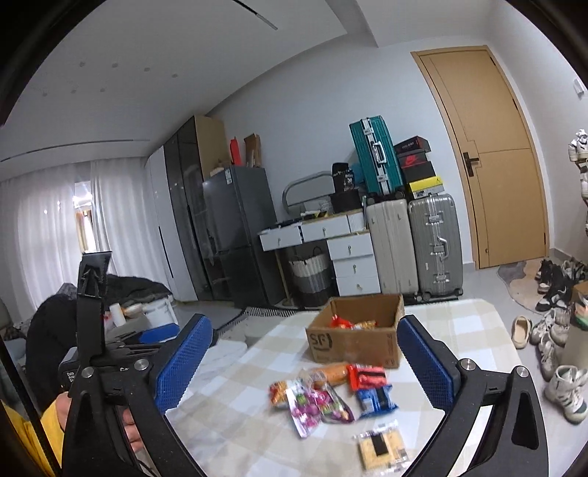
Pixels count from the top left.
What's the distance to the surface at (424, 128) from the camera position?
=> roughly 1.71 m
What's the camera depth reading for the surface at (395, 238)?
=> roughly 1.57 m
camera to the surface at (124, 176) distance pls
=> roughly 2.76 m
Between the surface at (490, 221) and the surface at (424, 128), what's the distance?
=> roughly 1.12 m
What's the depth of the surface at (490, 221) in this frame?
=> roughly 1.64 m
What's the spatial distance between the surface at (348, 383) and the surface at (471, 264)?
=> roughly 2.12 m
